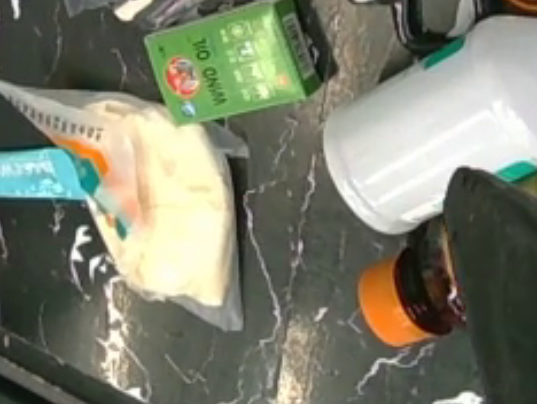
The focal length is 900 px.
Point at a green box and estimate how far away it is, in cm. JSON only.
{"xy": [237, 60], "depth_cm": 31.4}
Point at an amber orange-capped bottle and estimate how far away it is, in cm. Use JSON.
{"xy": [432, 285], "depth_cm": 28.4}
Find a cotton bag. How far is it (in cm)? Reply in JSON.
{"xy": [168, 228], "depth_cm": 36.5}
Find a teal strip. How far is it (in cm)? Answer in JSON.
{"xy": [24, 175], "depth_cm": 40.8}
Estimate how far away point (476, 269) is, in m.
0.13
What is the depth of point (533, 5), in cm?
26.5
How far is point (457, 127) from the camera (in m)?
0.26
